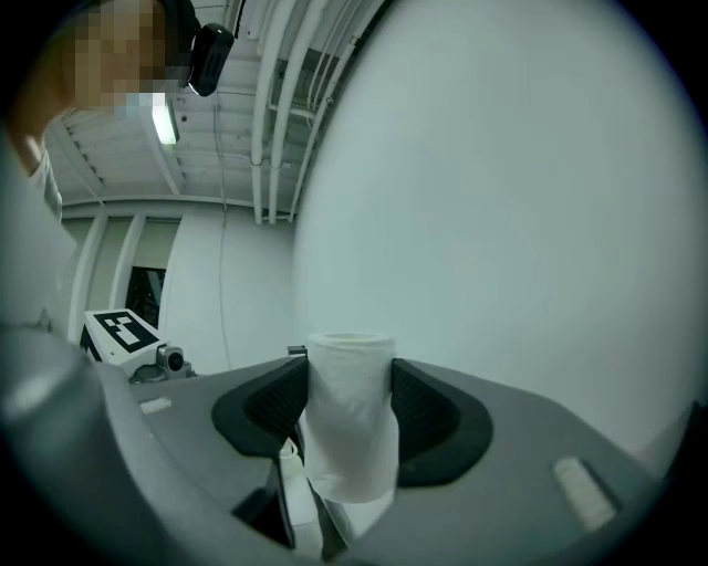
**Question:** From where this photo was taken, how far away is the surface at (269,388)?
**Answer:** Around 5.8 centimetres.

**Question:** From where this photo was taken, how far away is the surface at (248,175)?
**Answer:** Around 183.5 centimetres.

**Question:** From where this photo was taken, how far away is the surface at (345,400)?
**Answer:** Around 8.5 centimetres.

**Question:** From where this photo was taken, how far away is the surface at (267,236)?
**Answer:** Around 211.3 centimetres.

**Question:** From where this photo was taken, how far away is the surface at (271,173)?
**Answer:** Around 149.9 centimetres.

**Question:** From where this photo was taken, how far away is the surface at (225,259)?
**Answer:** Around 180.0 centimetres.

